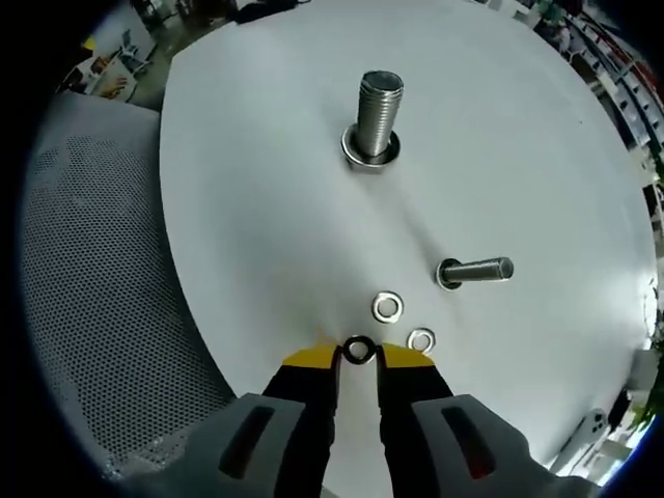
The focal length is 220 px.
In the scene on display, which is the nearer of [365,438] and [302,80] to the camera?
[365,438]

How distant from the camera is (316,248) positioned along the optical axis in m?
0.131

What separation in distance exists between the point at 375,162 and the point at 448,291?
0.296 ft

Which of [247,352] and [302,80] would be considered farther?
[302,80]

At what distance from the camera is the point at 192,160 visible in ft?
0.459

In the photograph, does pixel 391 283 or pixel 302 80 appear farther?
pixel 302 80

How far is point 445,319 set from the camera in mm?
126

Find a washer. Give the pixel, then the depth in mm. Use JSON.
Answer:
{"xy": [359, 350], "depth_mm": 123}

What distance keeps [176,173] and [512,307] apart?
292mm

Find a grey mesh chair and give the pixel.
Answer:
[93,280]

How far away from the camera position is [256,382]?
0.119 m

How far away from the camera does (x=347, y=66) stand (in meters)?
0.154

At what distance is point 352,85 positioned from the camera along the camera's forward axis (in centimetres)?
15.0

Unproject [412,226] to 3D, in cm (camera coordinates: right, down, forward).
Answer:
(4.0, -1.5, 13.3)

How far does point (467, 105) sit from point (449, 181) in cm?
9.7

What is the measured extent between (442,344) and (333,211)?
0.364ft

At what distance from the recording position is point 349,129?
4.89 inches

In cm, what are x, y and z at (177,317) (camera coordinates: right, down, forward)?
(-13.0, 5.2, 12.4)

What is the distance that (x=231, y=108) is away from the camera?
0.482 feet
